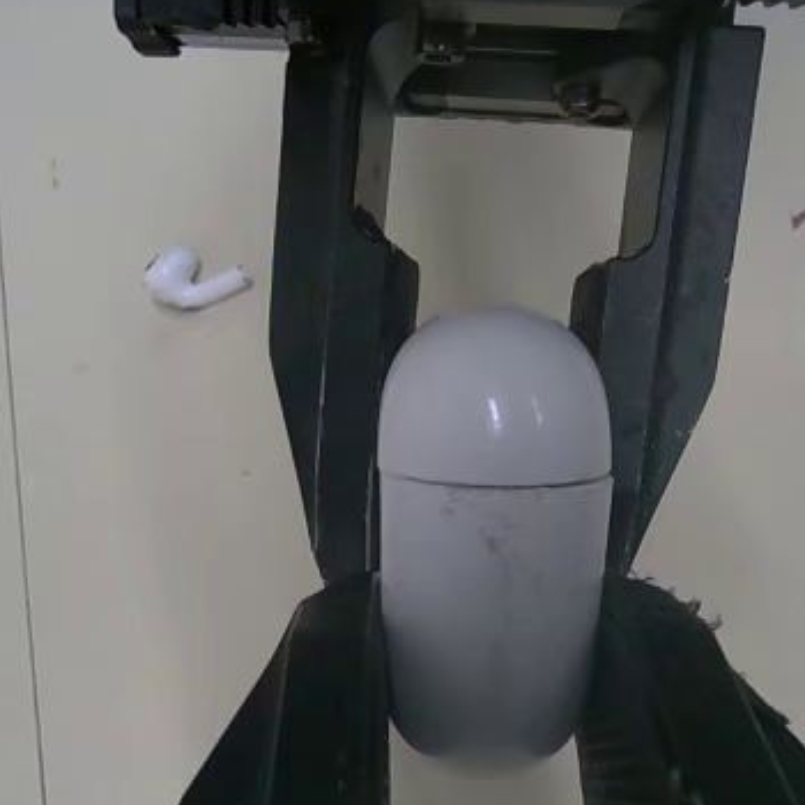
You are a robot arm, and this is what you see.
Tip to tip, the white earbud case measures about 0.04 m.
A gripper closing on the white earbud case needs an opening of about 0.02 m.
